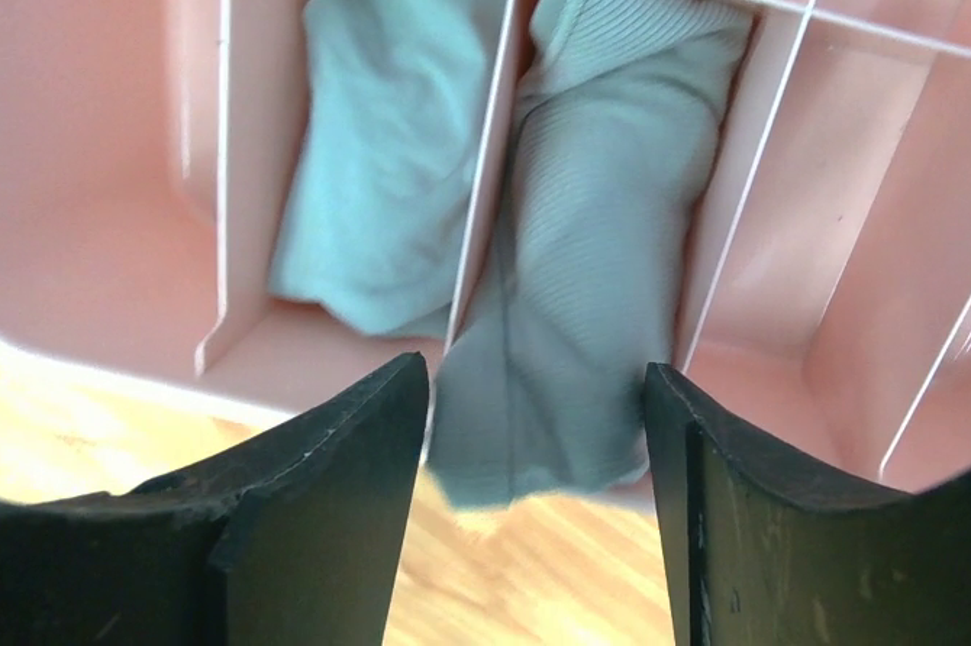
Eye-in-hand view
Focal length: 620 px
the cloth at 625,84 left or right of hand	Right
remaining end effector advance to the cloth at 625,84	6.3 cm
